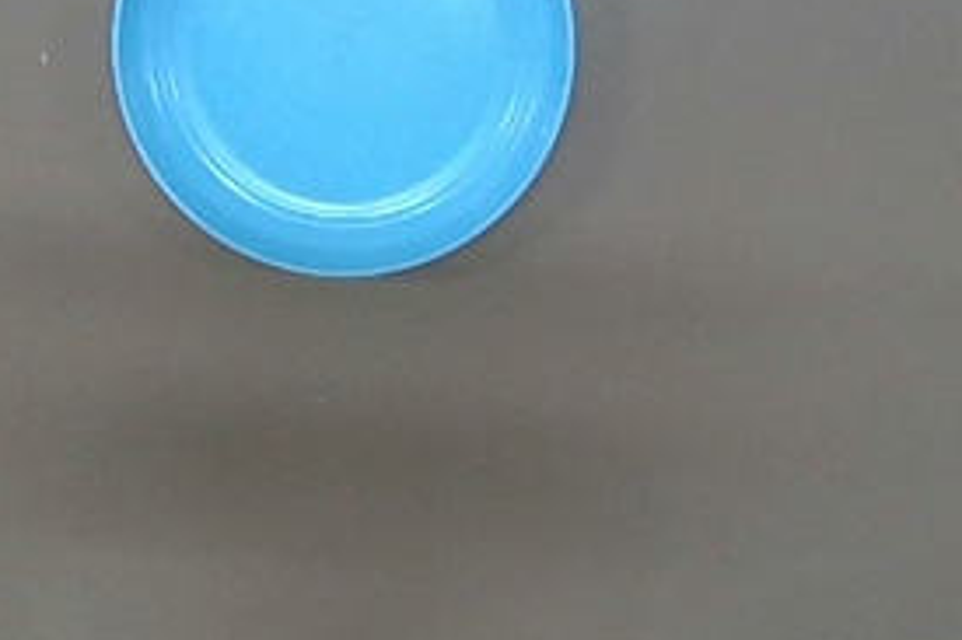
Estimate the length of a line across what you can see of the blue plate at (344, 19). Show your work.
Actual span ≈ 19.5 cm
Opposite edges: (117, 45), (571, 45)
Apparent span = 571 - 117 = 454 px
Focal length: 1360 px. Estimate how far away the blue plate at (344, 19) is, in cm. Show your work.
Distance = focal length × actual span / apparent span = 1360 × 19.5 / 454 = 58.4 cm
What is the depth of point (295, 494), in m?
0.646
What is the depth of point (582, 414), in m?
0.632
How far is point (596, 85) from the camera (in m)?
0.602
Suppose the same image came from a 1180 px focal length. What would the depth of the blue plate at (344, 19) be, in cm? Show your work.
Distance = focal length × actual span / apparent span = 1180 × 19.5 / 454 = 50.7 cm
